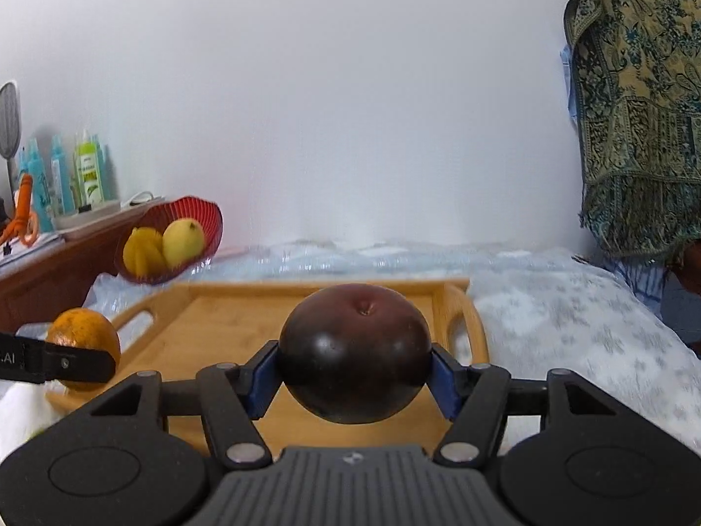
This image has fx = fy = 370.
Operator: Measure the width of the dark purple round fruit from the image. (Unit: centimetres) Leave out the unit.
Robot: 5.4
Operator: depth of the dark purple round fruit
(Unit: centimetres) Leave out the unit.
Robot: 11.4
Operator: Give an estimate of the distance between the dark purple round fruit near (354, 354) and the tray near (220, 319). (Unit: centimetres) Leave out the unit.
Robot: 32.1
